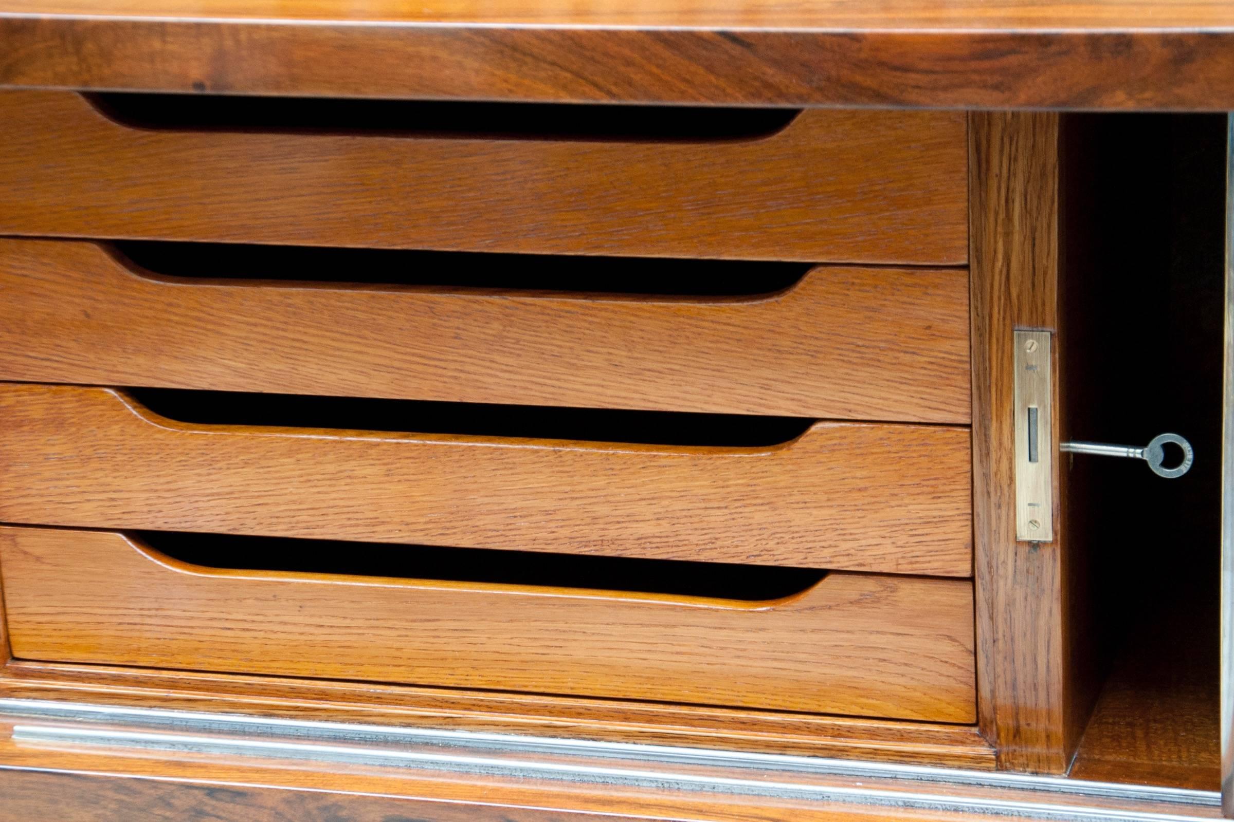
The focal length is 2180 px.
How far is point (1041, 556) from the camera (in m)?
0.808
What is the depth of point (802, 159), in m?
0.793
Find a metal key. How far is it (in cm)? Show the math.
Position in the image: (1140, 453)
Opposite edges: (1059, 445), (1194, 458)
Size in the image = √((1194 - 1059)² + (458 - 445)²) = 136 px
Actual size ≈ 5.0 cm
Distance = focal length × actual size / size in the image = 2180 × 5.0 / 136 = 80.1 cm
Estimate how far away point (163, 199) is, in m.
0.853
